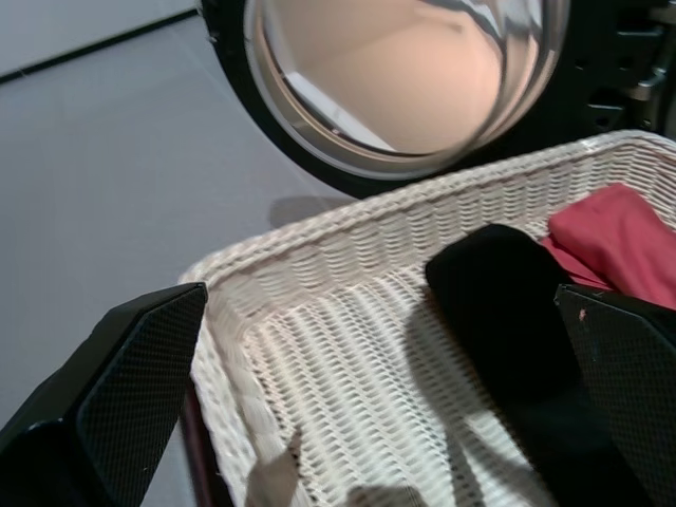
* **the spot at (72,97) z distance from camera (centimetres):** 128
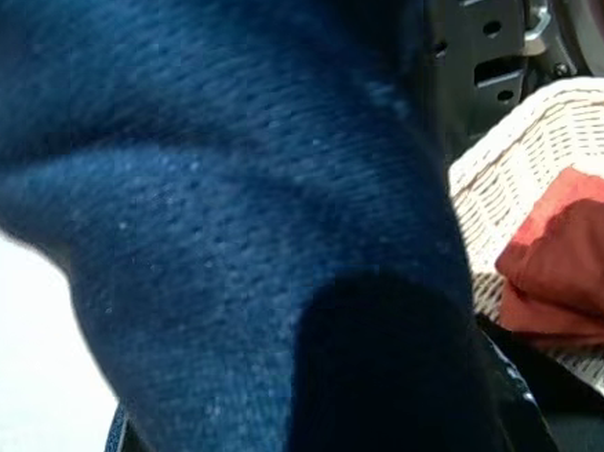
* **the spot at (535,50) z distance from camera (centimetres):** 35
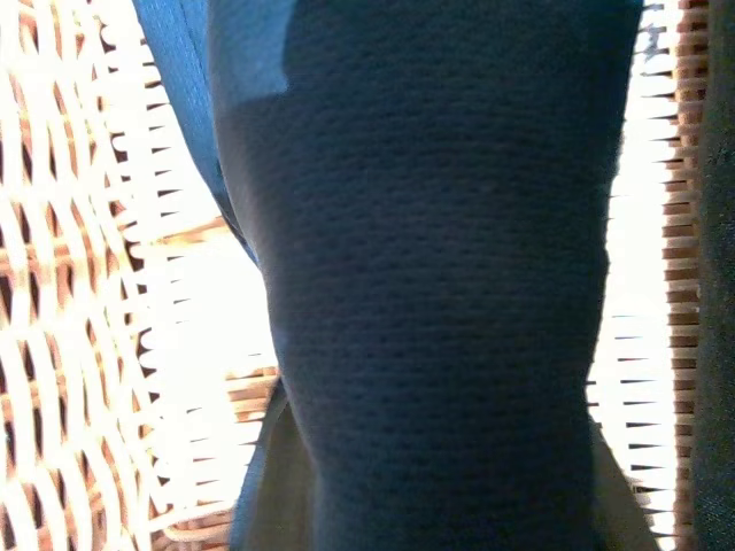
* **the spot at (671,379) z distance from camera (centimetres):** 15
